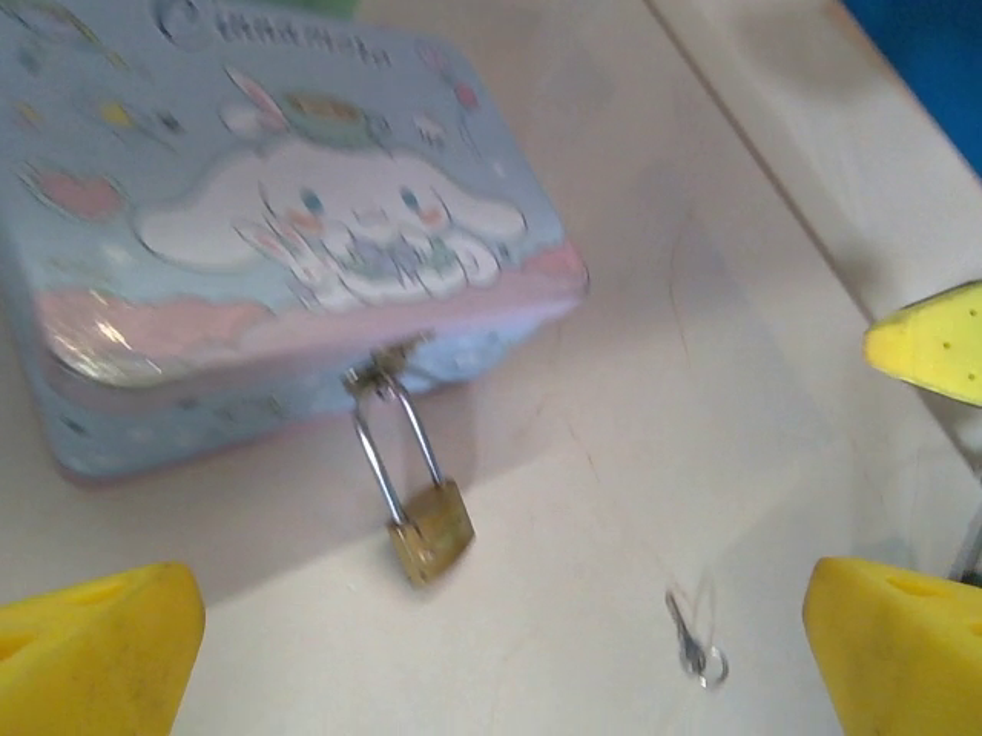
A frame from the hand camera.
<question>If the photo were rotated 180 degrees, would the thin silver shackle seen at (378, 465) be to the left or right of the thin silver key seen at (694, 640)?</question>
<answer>Right</answer>
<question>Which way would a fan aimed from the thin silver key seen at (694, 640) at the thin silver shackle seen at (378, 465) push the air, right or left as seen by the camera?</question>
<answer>Left</answer>
